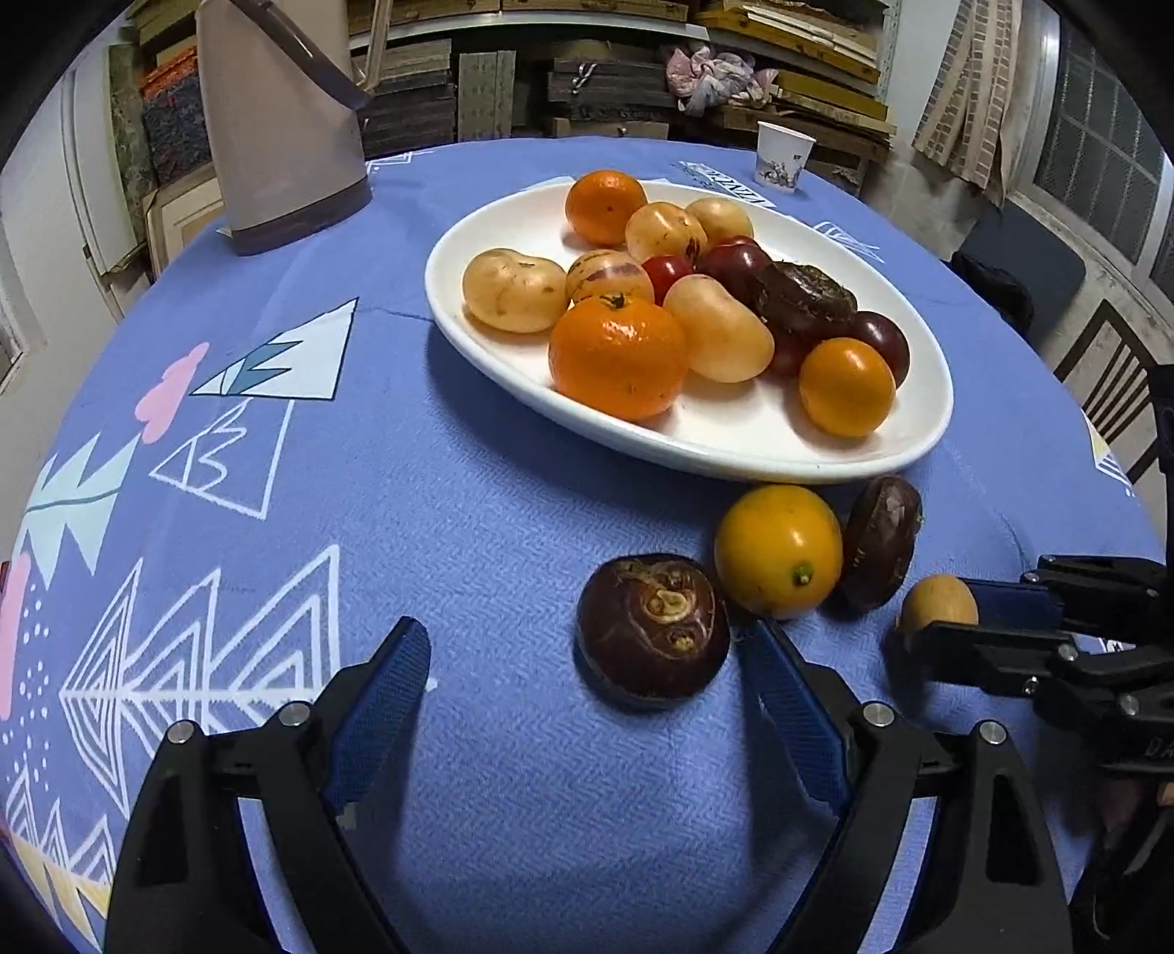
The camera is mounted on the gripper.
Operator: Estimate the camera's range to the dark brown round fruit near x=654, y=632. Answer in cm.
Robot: Estimated at 10.0 centimeters.
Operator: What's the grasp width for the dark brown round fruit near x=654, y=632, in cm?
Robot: Around 3.7 centimeters, I'd say.
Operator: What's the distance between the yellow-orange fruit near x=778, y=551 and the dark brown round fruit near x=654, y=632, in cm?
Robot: 3.6 centimeters or so.
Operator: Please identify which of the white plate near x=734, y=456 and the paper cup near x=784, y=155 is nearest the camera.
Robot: The white plate is closer to the camera.
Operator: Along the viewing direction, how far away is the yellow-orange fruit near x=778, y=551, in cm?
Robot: I'd estimate 10.3 centimeters.
